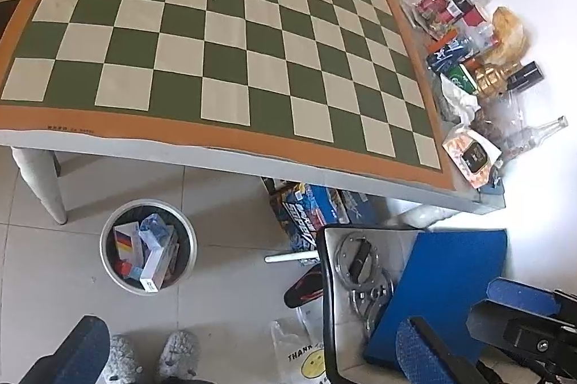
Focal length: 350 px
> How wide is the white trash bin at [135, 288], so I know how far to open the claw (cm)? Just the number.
25.5
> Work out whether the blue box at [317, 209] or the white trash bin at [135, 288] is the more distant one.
blue box
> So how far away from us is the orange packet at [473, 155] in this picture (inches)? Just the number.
26.5
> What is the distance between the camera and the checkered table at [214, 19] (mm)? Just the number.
532
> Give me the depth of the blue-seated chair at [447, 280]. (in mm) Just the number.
818
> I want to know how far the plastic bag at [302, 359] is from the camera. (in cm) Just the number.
113.4
